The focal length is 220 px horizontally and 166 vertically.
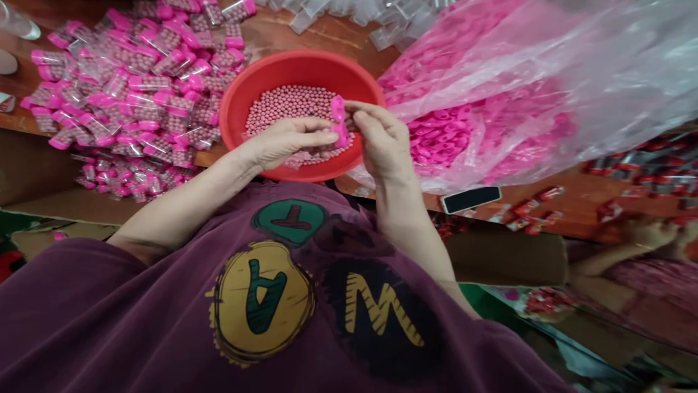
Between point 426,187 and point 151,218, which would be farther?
point 426,187

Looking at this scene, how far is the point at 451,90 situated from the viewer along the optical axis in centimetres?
44.8

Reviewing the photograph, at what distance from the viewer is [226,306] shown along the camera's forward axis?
127mm

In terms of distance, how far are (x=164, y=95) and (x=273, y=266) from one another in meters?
0.423

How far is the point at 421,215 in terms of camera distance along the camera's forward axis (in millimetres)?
328

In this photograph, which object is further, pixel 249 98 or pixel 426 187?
pixel 426 187

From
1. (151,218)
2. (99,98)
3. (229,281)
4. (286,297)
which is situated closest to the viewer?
(229,281)

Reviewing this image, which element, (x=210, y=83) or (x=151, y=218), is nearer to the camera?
(x=151, y=218)

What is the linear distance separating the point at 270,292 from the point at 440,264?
0.795 feet

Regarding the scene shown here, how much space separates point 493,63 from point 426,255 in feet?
1.428

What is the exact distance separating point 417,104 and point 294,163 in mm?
293

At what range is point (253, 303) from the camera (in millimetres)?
147

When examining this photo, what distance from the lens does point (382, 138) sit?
26.7cm

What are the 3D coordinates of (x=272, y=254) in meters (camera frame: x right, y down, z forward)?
(-0.061, 0.063, 0.172)

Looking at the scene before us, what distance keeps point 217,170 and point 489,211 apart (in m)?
0.872

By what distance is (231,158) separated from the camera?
22.9cm

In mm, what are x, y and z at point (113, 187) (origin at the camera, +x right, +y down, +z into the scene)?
(-823, -29, 554)

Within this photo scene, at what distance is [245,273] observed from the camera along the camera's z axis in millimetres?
146

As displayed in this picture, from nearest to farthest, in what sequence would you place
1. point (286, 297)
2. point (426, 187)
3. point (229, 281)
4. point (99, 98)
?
1. point (229, 281)
2. point (286, 297)
3. point (99, 98)
4. point (426, 187)

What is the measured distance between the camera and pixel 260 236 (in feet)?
0.588

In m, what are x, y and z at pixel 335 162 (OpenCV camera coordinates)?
(-0.032, -0.104, 0.512)

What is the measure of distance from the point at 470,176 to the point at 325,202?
0.440 meters

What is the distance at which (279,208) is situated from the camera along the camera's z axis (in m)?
0.233
